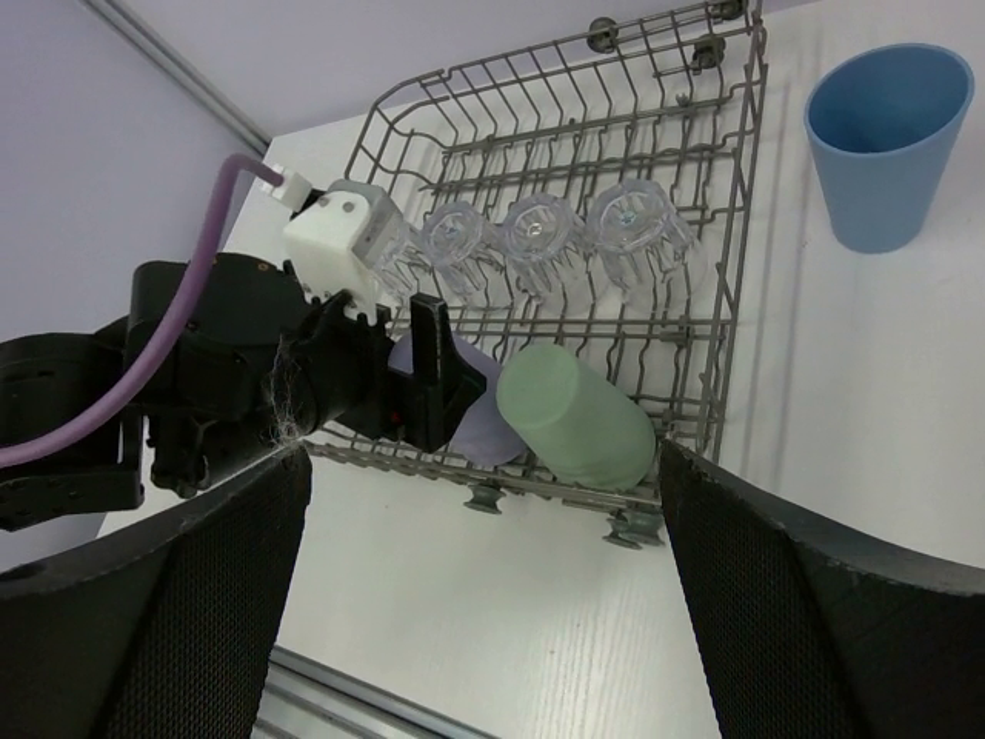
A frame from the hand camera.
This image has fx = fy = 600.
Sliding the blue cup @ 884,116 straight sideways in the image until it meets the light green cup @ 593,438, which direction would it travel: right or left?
left
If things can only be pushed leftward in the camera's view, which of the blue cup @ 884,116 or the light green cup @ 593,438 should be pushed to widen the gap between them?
the light green cup
